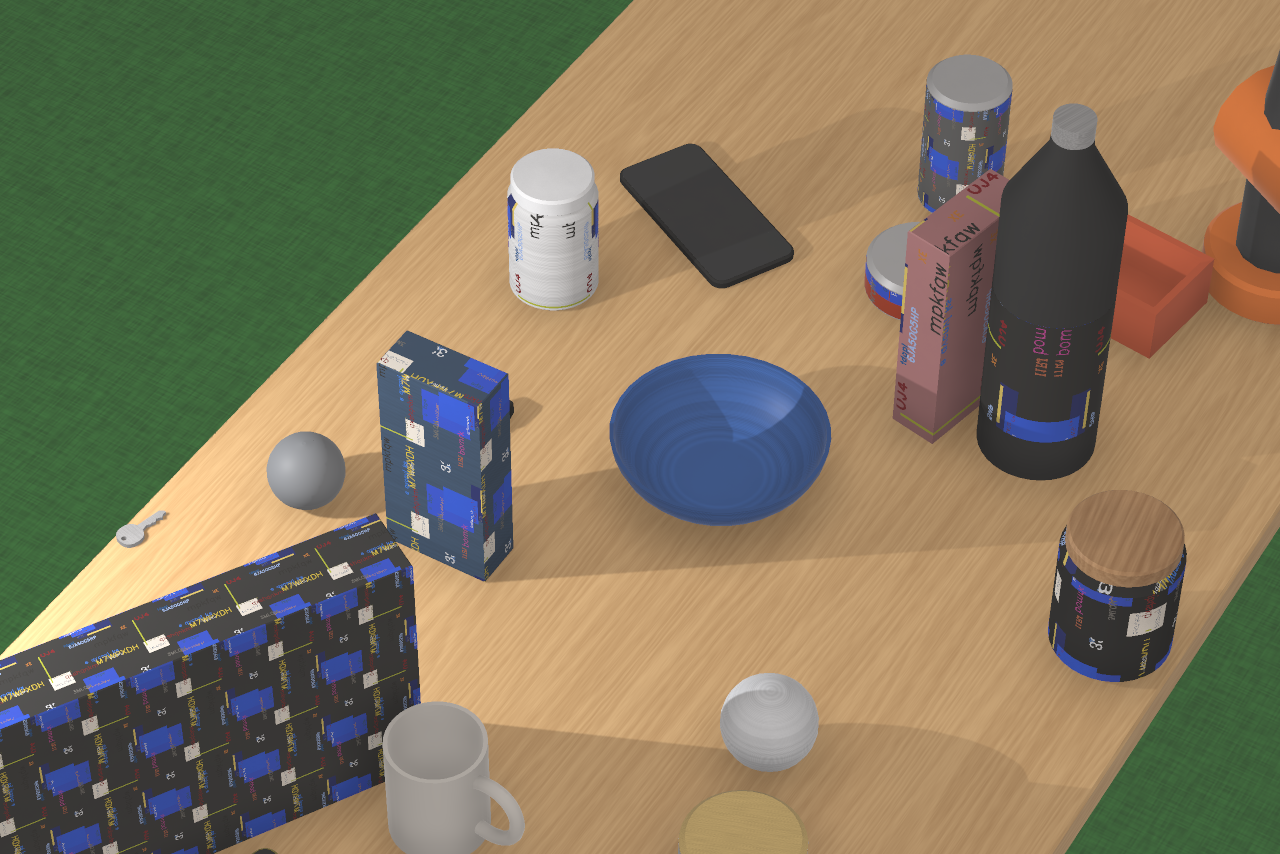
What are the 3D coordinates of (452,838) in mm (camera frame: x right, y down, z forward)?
(-123, 271, 2352)

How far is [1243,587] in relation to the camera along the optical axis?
11.811 ft

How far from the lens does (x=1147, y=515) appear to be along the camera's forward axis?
95.92 inches

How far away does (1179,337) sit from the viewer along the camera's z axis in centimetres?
272.1

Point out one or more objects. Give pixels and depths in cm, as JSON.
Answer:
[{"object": "jar", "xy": [553, 229], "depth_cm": 266.9}, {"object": "key", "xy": [136, 532], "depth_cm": 256.8}]

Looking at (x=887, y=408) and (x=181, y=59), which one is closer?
(x=887, y=408)

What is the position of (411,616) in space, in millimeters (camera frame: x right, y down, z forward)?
(-148, 123, 2313)

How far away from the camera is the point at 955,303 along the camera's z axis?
2548mm

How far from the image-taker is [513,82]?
4.14m

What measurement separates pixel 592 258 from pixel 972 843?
0.58 metres

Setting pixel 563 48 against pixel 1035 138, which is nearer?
pixel 1035 138

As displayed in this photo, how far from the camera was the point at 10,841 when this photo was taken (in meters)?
2.26

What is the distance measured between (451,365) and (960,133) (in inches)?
20.17

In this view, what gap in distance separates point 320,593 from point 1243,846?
1.38 m

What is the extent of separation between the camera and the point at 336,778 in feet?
7.82

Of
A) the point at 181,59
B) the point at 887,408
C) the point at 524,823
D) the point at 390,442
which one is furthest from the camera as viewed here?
the point at 181,59

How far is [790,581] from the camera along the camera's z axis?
2544 millimetres

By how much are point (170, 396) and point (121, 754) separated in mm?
1550
